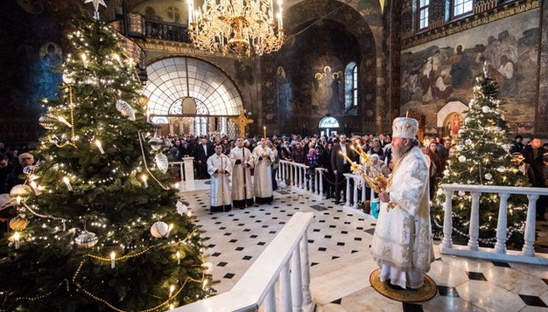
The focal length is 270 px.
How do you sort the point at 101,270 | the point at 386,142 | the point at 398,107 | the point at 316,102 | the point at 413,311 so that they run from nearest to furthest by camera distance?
the point at 101,270, the point at 413,311, the point at 386,142, the point at 398,107, the point at 316,102

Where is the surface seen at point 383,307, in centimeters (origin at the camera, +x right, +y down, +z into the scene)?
(112, 153, 274)

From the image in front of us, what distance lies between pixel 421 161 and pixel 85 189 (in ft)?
9.86

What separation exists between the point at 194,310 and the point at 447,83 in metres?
17.1

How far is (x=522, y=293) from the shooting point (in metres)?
2.91

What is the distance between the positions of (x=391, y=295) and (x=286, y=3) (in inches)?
735

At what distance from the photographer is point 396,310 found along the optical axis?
2680 millimetres

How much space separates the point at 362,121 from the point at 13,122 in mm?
19399

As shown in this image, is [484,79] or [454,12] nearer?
[484,79]

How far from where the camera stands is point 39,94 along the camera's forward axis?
13390 mm

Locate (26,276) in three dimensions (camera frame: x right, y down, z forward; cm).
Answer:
(-167, 82, 184)

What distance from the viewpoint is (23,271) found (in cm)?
185

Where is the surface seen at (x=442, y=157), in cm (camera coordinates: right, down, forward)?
(441, 4, 702)

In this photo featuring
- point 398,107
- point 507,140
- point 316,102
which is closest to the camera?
point 507,140

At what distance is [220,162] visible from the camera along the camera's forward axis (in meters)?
7.20

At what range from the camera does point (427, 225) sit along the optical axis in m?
2.93

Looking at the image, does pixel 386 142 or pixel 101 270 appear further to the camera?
pixel 386 142

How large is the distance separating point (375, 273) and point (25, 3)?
17.9 m

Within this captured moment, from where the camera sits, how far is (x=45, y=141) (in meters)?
2.13

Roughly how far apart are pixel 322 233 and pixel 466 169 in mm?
2927

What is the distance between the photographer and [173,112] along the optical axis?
61.3 feet

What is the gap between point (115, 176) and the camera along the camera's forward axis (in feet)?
6.89

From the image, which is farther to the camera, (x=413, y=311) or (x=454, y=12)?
(x=454, y=12)
